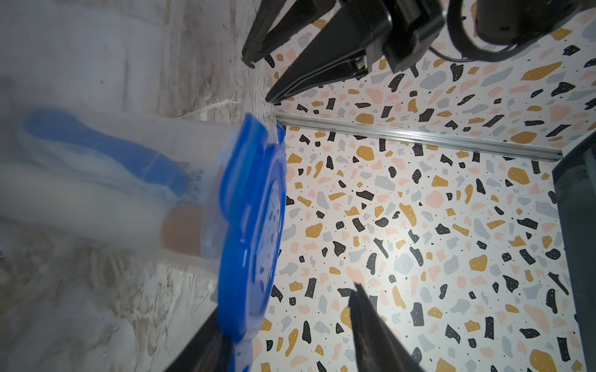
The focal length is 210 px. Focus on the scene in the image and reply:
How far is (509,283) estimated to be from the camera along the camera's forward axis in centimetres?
61.2

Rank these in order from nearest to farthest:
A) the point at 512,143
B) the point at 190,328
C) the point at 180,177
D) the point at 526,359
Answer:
1. the point at 180,177
2. the point at 190,328
3. the point at 526,359
4. the point at 512,143

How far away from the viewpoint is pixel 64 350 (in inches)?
6.14

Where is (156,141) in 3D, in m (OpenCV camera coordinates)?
(-0.064, -0.019, 0.097)

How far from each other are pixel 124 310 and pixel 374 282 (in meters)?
0.609

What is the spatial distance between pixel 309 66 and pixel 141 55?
0.160 m

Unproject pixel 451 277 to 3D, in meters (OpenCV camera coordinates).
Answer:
(0.470, 0.258, 0.623)

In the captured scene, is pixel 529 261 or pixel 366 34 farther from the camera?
pixel 529 261

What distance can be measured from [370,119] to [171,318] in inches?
29.04

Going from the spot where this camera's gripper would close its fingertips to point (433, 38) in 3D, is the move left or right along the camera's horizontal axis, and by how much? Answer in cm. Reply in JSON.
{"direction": "right", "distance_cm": 7.0}

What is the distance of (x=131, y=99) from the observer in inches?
7.03

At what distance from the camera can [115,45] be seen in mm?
159

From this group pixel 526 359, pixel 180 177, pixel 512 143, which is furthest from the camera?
pixel 512 143

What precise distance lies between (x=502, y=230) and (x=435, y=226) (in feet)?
0.674

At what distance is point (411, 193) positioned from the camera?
704 millimetres

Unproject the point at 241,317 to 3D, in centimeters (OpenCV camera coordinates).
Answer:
(-1.7, 4.0, 6.7)

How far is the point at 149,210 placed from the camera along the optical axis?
0.290 feet

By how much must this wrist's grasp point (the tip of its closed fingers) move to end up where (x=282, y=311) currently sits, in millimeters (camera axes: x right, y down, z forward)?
(-32, 296, 518)

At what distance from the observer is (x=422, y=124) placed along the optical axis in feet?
2.338

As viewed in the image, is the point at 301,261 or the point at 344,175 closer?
the point at 301,261

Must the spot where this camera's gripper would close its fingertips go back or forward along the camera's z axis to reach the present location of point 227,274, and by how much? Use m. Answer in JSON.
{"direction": "back", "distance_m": 0.032}

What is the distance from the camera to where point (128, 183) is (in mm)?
89

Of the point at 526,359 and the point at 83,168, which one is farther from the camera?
the point at 526,359

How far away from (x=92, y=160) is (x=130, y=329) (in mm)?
206

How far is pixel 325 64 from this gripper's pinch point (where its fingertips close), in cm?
11.6

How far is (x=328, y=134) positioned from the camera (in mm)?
788

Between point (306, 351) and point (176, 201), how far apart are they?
656mm
